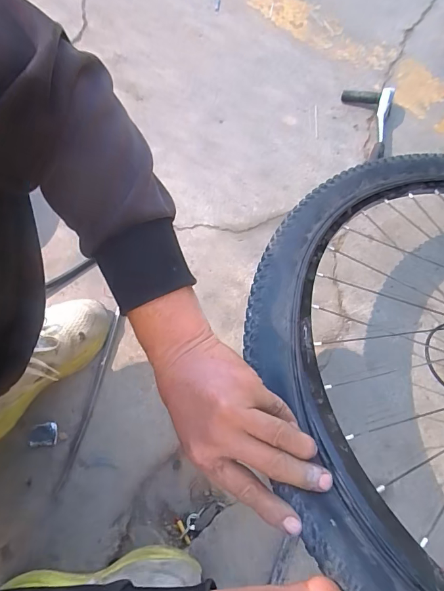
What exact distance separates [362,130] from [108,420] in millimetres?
695

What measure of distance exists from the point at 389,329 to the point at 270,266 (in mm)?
305

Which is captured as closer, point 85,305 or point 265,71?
point 85,305

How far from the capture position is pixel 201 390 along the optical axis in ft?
0.897

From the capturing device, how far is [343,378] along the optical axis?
0.559 m

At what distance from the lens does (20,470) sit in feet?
1.818

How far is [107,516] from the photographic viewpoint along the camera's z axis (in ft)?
1.737

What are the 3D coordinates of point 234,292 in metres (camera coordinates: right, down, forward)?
(0.023, -0.005, 0.632)

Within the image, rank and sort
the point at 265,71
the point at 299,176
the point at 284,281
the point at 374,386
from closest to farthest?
the point at 284,281, the point at 374,386, the point at 299,176, the point at 265,71

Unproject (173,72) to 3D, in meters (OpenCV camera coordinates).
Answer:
(-0.099, -0.471, 0.817)

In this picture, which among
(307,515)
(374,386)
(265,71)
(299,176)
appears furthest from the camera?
(265,71)

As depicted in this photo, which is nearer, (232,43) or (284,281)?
(284,281)

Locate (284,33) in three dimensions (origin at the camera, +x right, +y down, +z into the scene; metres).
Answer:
(0.141, -0.579, 0.837)

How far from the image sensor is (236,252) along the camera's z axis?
65.8 cm

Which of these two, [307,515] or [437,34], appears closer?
[307,515]

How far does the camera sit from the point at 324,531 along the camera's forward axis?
25.9 centimetres

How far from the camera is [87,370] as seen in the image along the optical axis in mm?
598

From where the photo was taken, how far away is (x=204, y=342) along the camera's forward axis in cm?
30.6

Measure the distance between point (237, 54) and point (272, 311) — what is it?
2.305 ft

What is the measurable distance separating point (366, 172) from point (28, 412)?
591 millimetres

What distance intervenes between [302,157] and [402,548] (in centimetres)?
64.7

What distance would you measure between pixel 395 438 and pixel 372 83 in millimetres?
694

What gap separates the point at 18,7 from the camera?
0.246m
